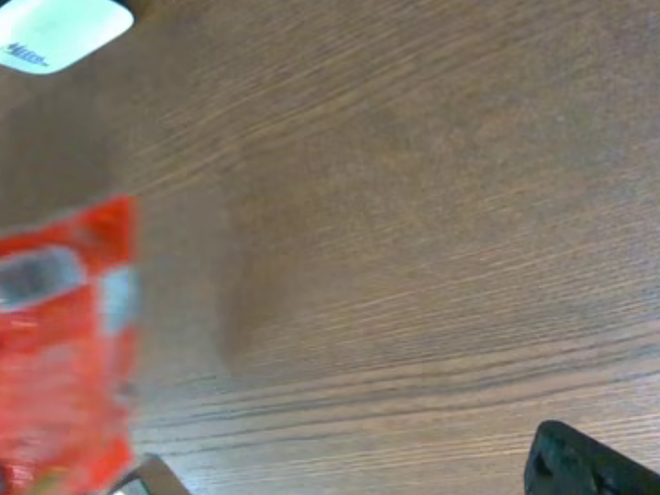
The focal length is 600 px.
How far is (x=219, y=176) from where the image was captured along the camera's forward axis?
0.355 metres

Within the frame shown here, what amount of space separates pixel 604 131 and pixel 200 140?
21.3 centimetres

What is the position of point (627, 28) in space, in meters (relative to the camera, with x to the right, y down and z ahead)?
(0.130, -0.097, 0.280)

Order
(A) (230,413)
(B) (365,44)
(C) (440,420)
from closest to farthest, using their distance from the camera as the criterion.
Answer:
1. (B) (365,44)
2. (C) (440,420)
3. (A) (230,413)

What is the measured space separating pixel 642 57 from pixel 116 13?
27.4cm

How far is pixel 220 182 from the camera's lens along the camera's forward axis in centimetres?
35.6

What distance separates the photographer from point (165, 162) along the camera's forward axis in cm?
36.5

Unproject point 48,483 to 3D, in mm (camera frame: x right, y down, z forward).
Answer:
(-135, 113, 271)

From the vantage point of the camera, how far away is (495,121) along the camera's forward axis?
303mm

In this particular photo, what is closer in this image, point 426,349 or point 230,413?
point 426,349

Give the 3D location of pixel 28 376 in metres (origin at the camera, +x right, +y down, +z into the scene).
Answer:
(-0.137, 0.059, 0.254)

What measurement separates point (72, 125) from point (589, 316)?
32.9 centimetres

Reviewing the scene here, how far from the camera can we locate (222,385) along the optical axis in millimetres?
382

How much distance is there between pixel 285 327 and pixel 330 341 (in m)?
0.029

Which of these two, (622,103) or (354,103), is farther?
(354,103)

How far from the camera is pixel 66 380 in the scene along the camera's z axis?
0.871 feet

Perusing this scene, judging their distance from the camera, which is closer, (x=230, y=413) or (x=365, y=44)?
(x=365, y=44)

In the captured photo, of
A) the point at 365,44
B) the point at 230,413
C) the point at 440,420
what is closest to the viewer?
the point at 365,44

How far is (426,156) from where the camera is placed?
1.038ft

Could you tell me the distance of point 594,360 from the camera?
31.0 centimetres

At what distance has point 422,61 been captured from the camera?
0.308m

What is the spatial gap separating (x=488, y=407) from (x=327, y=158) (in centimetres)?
15.8

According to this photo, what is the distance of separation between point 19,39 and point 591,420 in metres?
0.374
